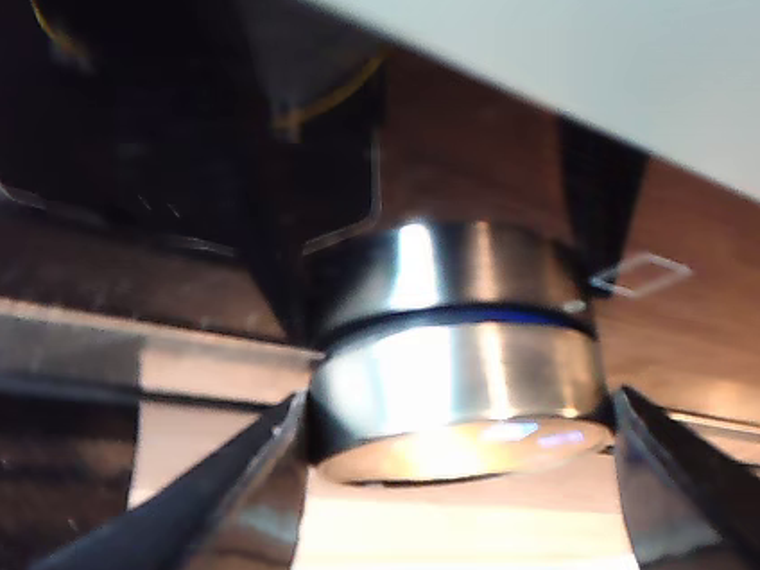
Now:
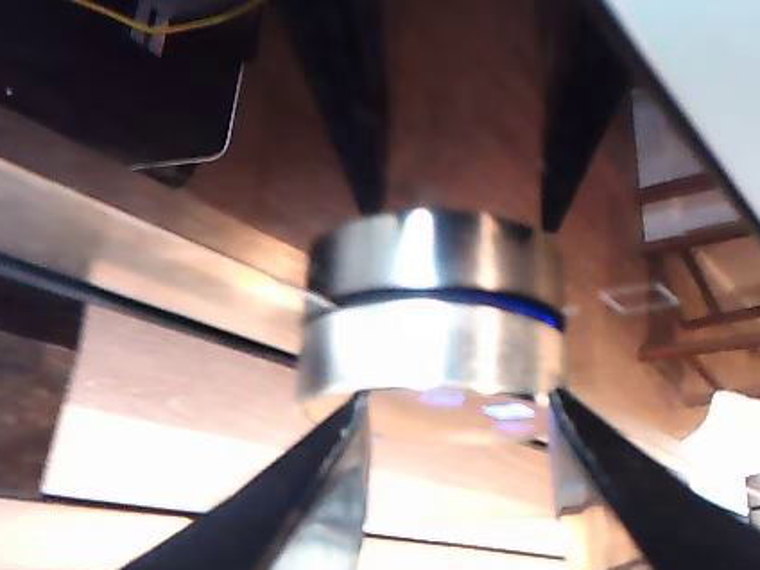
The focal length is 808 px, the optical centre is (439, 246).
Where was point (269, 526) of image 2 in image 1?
on the gripper
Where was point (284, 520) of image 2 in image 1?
on the gripper
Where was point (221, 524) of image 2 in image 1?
on the gripper
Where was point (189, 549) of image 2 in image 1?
on the gripper
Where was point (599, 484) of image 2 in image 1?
on the gripper
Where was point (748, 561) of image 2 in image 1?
on the gripper
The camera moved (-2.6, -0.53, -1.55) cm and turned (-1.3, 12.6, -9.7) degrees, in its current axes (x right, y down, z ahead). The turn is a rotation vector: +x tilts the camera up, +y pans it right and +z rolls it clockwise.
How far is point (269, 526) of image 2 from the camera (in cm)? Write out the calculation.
Match in image 1: it moves with the camera, so can't triangulate
Depth by eye ≈ 8.9 cm
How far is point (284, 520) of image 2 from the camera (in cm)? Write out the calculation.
Match in image 1: it moves with the camera, so can't triangulate
Depth by eye ≈ 9.0 cm
